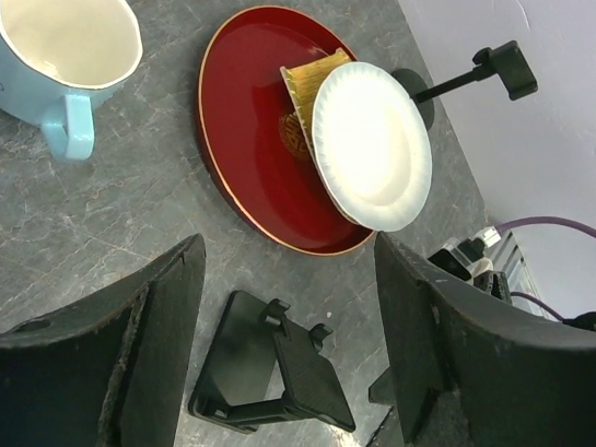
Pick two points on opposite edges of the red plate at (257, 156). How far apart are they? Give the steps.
Actual size ~ 28.1 cm
Opposite edges: (268, 7), (292, 247)
Size in pixels = sqrt((292 - 268)**2 + (247 - 7)**2) = 241 px
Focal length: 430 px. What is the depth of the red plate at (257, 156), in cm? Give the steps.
Distance = focal length * actual size / size in pixels = 430 * 28.1 / 241 = 50.1 cm
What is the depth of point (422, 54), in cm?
81.0
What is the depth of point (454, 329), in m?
0.075
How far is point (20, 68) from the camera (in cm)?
24.0
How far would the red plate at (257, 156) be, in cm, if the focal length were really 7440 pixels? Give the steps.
Distance = focal length * actual size / size in pixels = 7440 * 28.1 / 241 = 867.5 cm
